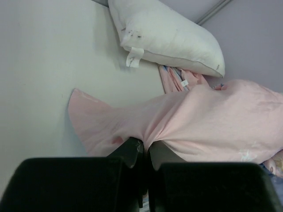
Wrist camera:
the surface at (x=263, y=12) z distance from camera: 79.3 cm
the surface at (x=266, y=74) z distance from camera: 78.4 cm
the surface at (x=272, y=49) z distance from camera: 76.7 cm
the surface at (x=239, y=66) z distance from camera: 87.4 cm
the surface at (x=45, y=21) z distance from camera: 50.9 cm
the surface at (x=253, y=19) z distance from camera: 82.3 cm
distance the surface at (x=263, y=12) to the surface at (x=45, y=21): 91.4 cm
